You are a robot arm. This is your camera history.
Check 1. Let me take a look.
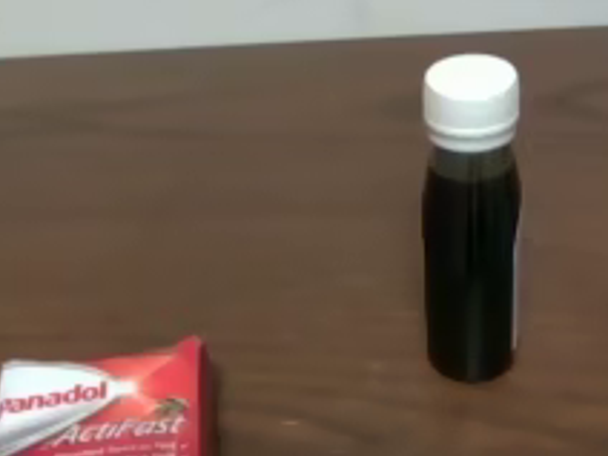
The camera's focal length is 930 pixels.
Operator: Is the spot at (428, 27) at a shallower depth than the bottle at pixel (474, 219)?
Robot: no
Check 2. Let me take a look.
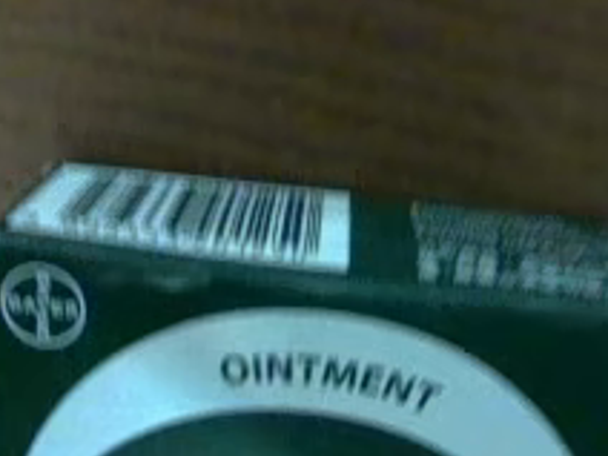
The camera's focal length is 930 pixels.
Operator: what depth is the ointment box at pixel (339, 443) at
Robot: 8.3 cm
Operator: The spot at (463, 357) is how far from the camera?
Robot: 8.0 cm
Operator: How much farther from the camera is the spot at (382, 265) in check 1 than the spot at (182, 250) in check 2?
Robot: 32.2 cm
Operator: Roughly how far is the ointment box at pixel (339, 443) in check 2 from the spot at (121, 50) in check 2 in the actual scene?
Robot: 4.8 cm
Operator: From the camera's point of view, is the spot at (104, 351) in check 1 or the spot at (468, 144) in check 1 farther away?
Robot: the spot at (104, 351) in check 1
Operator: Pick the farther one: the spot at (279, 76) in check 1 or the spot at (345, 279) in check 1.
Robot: the spot at (279, 76) in check 1
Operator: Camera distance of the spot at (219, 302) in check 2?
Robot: 8.0 cm
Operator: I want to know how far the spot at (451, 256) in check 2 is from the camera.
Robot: 8.7 cm
